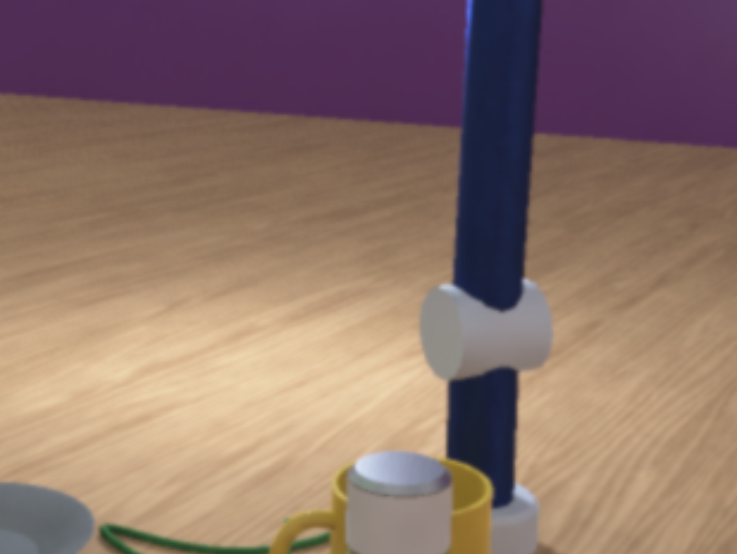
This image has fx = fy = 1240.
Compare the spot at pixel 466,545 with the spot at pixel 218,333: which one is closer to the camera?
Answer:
Pretty sure it's the spot at pixel 466,545.
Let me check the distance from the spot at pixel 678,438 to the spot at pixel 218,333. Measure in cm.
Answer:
approx 52 centimeters
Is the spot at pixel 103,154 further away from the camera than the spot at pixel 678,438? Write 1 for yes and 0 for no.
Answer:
1
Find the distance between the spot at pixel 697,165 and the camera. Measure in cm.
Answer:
Approximately 283 centimeters.
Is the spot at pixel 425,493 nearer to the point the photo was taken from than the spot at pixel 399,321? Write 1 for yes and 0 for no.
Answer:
1
